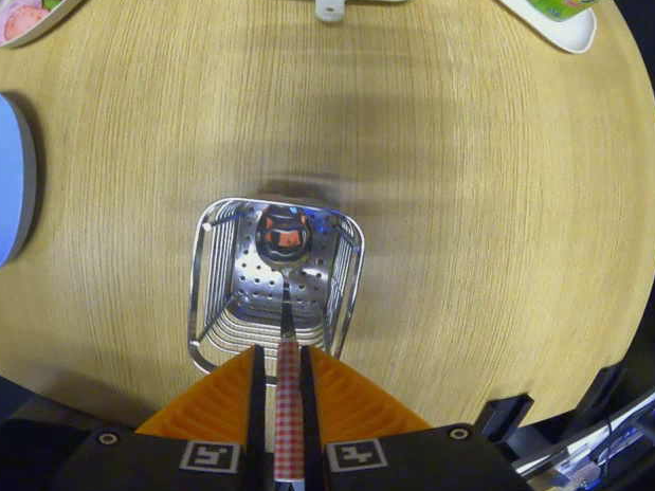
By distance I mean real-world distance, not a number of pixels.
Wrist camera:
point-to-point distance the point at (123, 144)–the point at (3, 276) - 23 centimetres.
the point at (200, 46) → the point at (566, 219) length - 36 centimetres.
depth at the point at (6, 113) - 21 centimetres.
